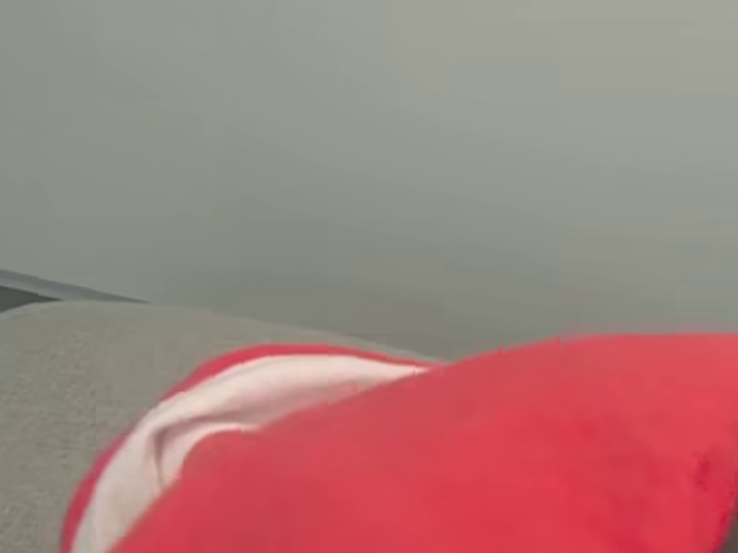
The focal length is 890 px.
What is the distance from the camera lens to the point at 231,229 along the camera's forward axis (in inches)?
28.94

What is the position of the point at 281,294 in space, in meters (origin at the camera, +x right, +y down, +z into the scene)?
(-0.064, 0.015, 0.769)

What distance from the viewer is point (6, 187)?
29.89 inches

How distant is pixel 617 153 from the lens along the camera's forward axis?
1.975 feet

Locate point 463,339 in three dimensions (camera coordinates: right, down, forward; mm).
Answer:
(76, 52, 754)

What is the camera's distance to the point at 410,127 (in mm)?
633

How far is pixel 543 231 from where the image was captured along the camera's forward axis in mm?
664

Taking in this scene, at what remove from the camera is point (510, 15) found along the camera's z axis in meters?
0.560

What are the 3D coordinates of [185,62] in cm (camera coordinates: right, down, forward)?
(-10.9, -13.6, 64.4)

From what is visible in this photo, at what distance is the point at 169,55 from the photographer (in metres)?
0.644

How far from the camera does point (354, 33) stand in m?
0.597

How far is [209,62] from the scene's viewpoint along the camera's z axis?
639mm

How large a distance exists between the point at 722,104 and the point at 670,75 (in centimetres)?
4.0
